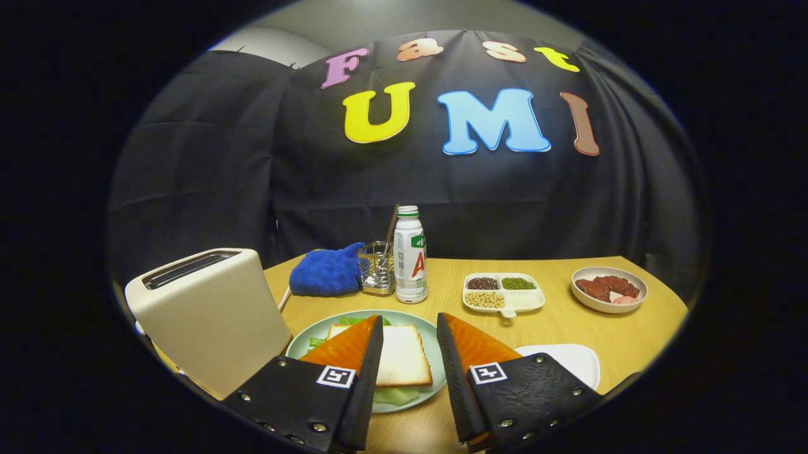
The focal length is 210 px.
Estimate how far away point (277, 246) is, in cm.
94.5
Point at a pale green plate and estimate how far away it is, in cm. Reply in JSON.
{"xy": [399, 317], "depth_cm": 28.0}
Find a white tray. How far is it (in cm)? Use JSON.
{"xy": [522, 300], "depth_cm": 31.7}
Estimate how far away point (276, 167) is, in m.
0.85
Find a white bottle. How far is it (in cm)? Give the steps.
Pixel: (408, 238)
Endpoints: (394, 254), (425, 254)
Size in the image = 425 - 394 = 31 px
True size ≈ 5.7 cm
Depth = focal length × true size / size in the image = 210 × 5.7 / 31 = 38.6 cm
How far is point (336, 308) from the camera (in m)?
0.35
